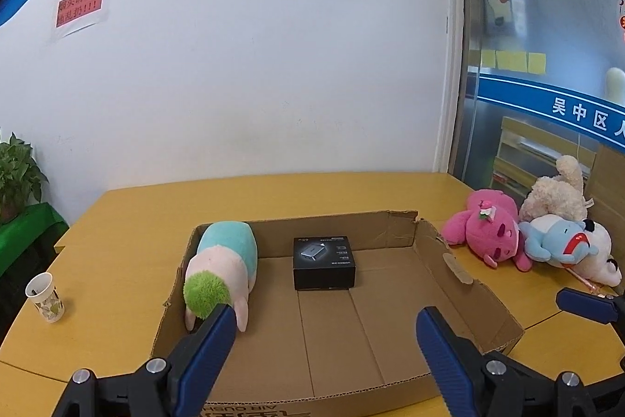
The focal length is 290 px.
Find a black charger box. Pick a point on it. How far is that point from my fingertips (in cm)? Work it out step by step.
Where the fingertips would meet: at (325, 302), depth ≈ 13.1 cm
Black charger box: at (322, 262), depth ≈ 46.4 cm
Ahead = object depth - fingertip depth = 46.4 - 13.1 = 33.3 cm
Right of the fingertips ≈ -0.5 cm
Down from the fingertips ≈ 2.0 cm
Straight-line distance = √(ahead² + right² + down²) = √(33.3² + (-0.5)² + 2.0²) = 33.4 cm
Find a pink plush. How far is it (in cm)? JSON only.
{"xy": [491, 228], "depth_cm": 52.2}
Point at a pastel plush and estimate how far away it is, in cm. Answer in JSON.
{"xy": [222, 272], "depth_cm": 34.9}
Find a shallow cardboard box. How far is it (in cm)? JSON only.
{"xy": [366, 395], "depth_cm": 23.9}
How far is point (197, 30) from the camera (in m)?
0.680
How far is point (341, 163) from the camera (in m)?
1.023
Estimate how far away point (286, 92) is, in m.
0.855
